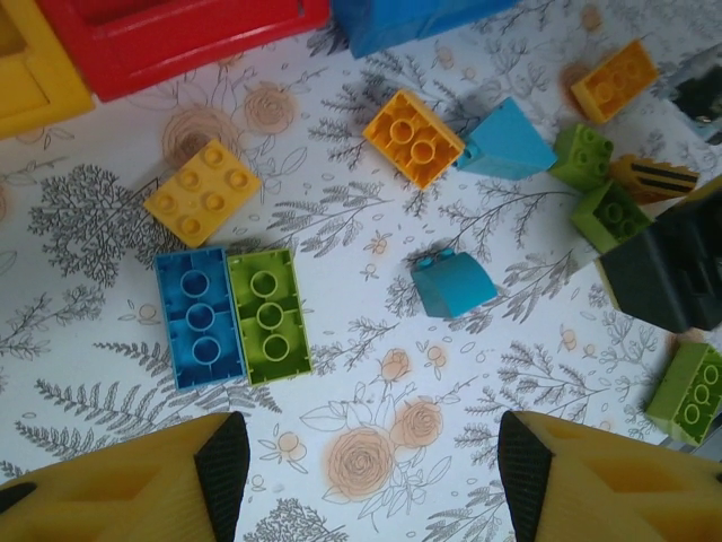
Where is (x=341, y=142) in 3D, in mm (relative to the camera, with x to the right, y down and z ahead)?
(-14, -75, 255)

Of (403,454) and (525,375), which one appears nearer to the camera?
(403,454)

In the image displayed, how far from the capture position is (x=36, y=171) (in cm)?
20.8

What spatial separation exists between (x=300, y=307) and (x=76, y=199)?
0.122 metres

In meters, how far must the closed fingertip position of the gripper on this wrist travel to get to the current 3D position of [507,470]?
0.028

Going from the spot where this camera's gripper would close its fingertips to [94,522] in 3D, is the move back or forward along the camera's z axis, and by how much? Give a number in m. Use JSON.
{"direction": "back", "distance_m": 0.037}

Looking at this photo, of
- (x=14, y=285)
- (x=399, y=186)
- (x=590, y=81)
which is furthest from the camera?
(x=590, y=81)

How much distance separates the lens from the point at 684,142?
0.339m

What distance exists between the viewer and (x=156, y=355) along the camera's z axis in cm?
21.9

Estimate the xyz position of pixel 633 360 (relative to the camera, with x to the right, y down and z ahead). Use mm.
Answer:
(192, 64, 311)

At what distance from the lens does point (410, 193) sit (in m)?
0.266

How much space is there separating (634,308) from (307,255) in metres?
0.187

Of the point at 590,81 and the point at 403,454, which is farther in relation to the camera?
the point at 590,81

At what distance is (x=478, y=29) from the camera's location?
0.288m

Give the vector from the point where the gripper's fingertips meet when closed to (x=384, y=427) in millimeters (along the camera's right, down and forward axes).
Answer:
(9, 55, 159)

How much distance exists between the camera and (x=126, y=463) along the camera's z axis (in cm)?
7.0

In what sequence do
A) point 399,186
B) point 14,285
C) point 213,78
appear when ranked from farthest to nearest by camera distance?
point 399,186 > point 213,78 > point 14,285

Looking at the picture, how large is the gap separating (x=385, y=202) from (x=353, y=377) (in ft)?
0.339

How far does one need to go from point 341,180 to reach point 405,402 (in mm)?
135

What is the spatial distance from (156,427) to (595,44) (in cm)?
37.8

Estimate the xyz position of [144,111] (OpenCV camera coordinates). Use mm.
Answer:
(-113, -83, 224)

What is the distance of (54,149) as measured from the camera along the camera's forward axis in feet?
0.692

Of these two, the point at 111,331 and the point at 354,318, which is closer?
the point at 111,331

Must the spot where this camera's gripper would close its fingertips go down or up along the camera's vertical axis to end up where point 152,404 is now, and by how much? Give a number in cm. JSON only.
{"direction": "down", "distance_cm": 3.2}

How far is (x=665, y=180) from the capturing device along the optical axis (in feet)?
0.958

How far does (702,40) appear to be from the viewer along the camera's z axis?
0.351 metres

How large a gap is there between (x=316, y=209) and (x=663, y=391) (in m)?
0.274
